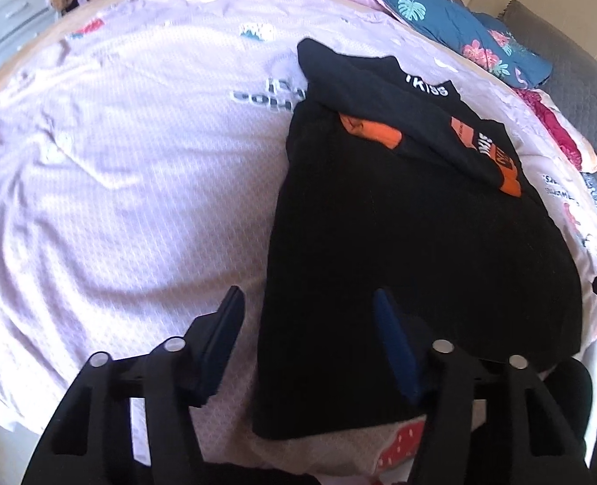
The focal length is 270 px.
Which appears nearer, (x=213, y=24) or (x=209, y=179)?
(x=209, y=179)

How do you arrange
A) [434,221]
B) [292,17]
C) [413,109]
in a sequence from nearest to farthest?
[434,221]
[413,109]
[292,17]

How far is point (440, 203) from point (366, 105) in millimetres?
126

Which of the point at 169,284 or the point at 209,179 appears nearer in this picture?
the point at 169,284

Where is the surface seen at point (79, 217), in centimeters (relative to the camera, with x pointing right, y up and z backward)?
(-14.3, 1.4, -13.5)

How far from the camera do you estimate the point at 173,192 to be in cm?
16.2

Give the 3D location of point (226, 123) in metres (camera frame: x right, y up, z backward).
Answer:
(-0.061, 0.099, -0.208)

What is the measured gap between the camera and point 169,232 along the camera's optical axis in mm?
149

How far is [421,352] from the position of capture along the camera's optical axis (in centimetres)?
7.4

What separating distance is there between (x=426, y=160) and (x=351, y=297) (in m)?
0.186

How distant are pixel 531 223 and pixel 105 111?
0.508m

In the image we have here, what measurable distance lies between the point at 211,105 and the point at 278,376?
0.220m

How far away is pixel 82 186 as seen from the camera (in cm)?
14.5

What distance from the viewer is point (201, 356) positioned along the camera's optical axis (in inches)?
2.90

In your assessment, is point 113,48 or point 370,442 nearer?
point 370,442

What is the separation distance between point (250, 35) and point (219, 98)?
6.45 inches

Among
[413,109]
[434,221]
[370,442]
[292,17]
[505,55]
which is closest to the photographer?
[370,442]

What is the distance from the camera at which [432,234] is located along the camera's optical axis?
0.654 ft

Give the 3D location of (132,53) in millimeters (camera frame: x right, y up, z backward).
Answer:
(-202, 221, -222)

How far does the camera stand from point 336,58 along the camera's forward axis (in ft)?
0.951

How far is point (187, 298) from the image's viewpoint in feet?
0.448

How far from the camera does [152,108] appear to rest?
0.640ft

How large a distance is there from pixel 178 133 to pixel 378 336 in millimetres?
204
